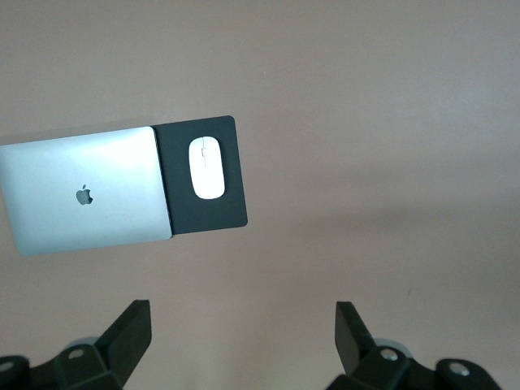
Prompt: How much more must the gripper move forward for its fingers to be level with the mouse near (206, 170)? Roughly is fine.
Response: That'd be 43 cm.

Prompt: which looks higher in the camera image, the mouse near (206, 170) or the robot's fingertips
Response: In the camera image, the mouse near (206, 170) appears higher than the robot's fingertips.

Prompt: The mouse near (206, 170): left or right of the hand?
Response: Left, no doubt.

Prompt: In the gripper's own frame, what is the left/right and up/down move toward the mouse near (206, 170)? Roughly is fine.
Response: Go 9 cm left and 8 cm up.

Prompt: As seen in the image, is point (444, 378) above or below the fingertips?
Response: In the image, point (444, 378) is below the fingertips.

